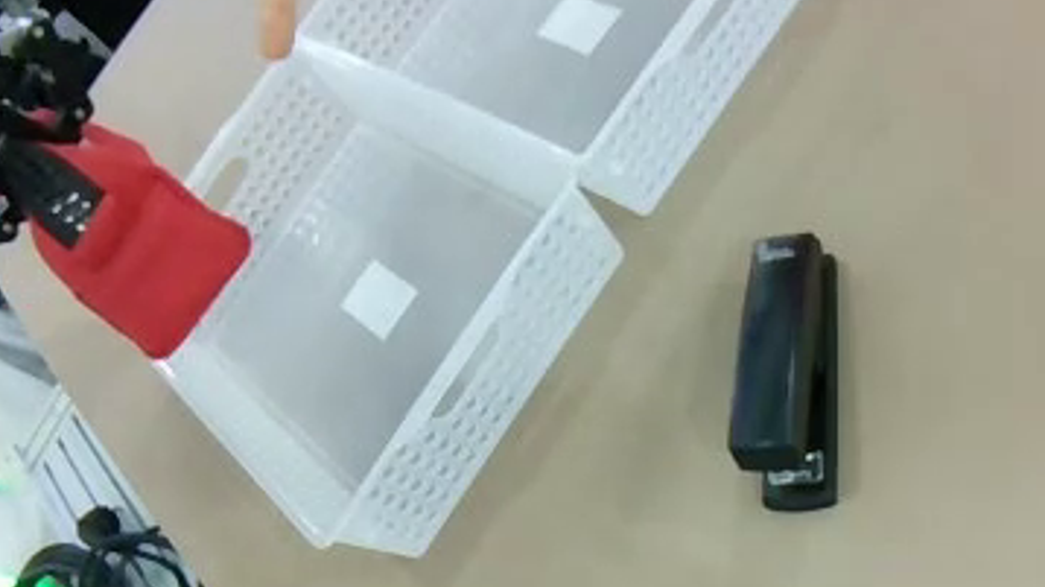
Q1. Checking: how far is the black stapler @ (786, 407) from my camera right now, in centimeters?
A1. The depth is 41 centimeters.

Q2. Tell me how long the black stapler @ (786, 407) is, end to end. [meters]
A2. Around 0.12 meters long.

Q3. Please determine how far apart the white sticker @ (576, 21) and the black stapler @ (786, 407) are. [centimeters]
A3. Best guess: 33 centimeters.

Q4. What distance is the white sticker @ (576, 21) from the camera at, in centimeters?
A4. Depth: 63 centimeters.

